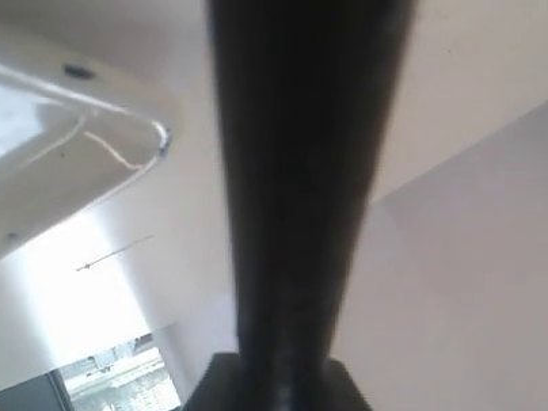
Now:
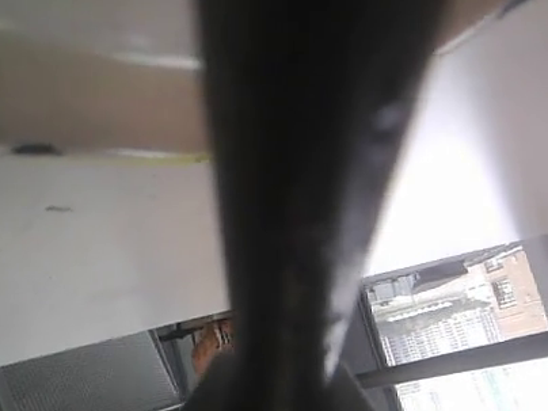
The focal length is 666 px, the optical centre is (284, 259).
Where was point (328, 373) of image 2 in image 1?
on the gripper
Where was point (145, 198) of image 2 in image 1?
out of view
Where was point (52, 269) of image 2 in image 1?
out of view
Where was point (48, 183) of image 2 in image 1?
out of view
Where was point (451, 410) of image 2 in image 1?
out of view
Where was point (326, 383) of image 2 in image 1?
on the gripper
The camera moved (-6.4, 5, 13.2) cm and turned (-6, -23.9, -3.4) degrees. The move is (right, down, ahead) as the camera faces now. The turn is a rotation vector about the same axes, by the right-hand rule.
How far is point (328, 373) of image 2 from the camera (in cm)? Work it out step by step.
Same point in image 1: it moves with the camera, so can't triangulate
Depth ≈ 10.1 cm
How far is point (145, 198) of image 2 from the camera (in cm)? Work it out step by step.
Same point in image 1: out of view, so can't triangulate
Depth ≈ 18.3 cm
